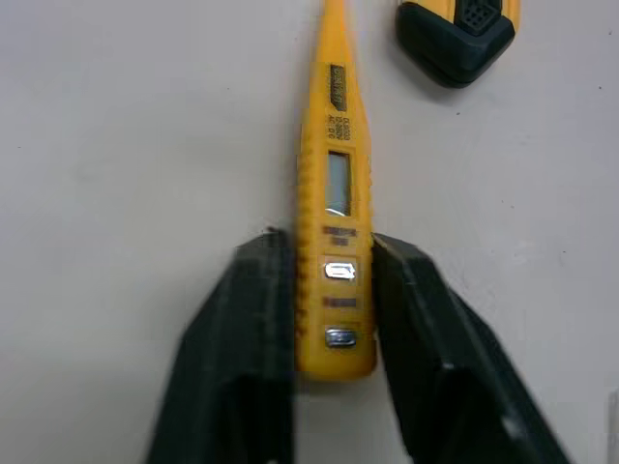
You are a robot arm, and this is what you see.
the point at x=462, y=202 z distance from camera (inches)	4.1
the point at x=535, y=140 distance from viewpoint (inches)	4.3
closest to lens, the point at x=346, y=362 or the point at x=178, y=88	point at x=346, y=362
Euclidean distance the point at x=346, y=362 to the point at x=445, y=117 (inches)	2.9
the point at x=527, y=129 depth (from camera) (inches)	4.3
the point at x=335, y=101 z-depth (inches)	4.1
